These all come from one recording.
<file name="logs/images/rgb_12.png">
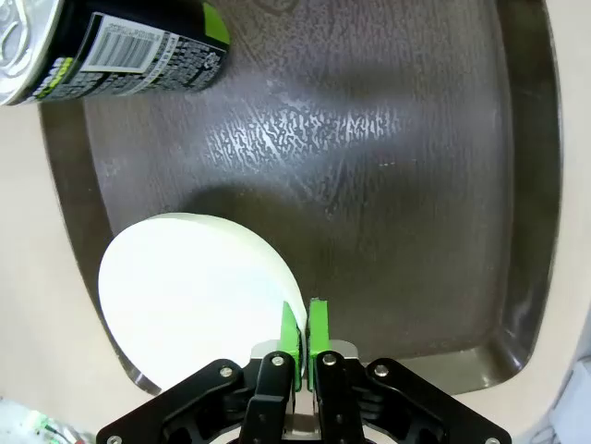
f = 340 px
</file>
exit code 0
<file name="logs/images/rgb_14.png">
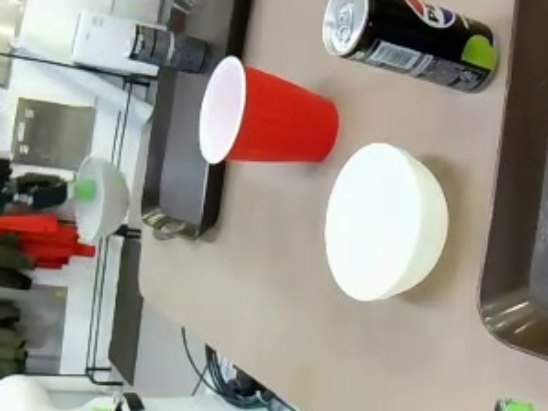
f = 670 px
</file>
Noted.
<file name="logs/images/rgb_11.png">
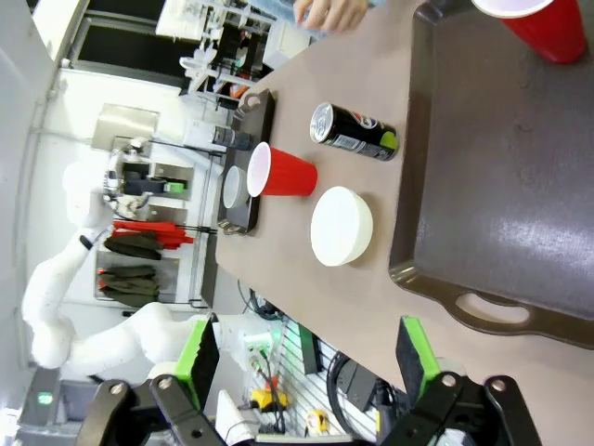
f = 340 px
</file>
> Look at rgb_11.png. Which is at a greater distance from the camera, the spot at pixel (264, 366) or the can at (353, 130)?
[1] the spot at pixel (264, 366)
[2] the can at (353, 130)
1
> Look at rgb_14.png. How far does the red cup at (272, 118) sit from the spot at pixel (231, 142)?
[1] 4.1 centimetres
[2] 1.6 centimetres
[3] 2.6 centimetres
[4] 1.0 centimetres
1
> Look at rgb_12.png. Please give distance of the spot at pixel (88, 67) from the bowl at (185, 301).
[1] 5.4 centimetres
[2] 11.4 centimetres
2
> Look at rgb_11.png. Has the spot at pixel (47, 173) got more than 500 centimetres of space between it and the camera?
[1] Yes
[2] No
2
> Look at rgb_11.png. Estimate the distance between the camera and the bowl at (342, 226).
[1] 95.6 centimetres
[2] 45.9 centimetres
2
